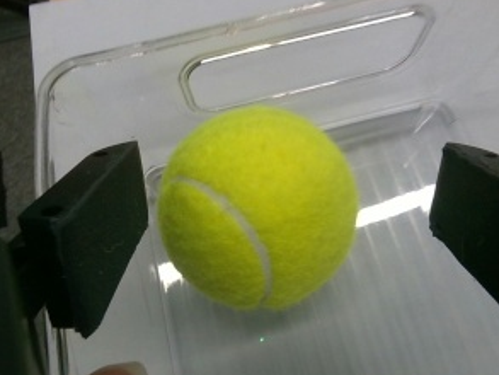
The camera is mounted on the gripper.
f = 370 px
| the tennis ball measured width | 5.9 cm |
